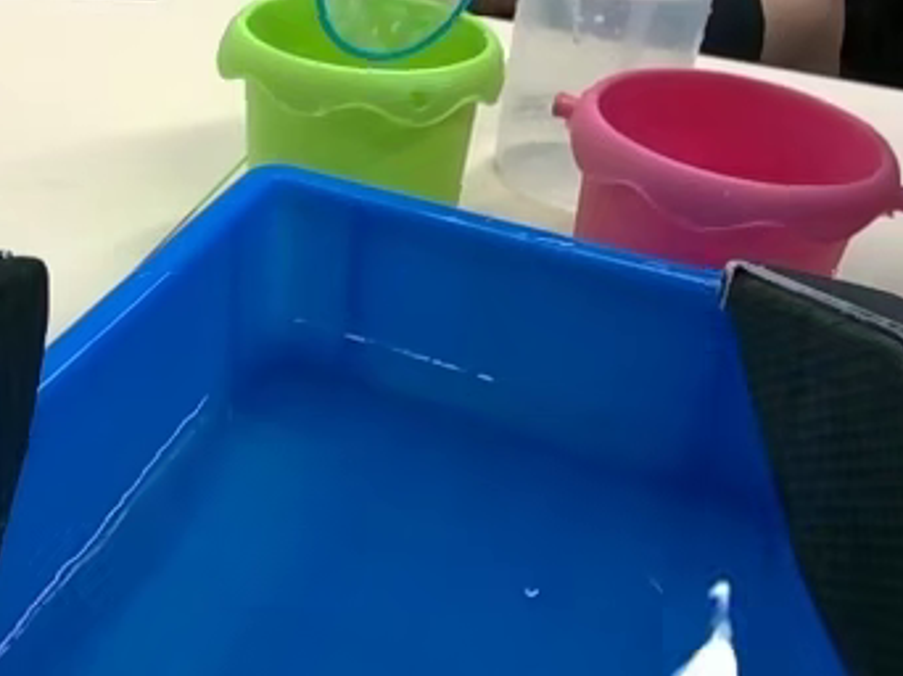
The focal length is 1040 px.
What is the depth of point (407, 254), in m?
0.329
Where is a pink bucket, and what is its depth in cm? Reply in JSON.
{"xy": [745, 141], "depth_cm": 43.1}
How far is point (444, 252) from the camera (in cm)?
32.4
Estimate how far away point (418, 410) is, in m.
0.340
